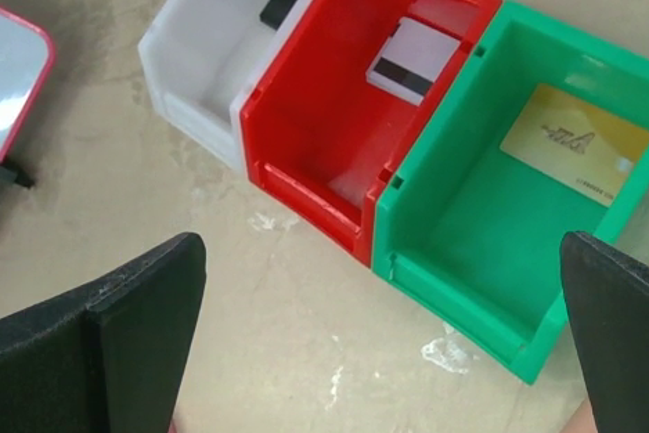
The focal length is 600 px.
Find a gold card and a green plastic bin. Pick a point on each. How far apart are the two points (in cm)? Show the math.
Gold card: at (569, 140), depth ≈ 38.8 cm
Green plastic bin: at (476, 213), depth ≈ 40.1 cm
Offset across the image ≈ 7.5 cm
Depth offset = 40.1 - 38.8 = 1.3 cm
Total distance = sqrt(offset across the image^2 + depth offset^2) = sqrt(7.5^2 + 1.3^2) = 7.6 cm
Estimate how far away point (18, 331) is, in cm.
8.6
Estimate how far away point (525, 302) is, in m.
0.38
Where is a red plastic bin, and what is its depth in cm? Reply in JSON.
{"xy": [330, 129], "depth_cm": 45.6}
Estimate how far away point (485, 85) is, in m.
0.35
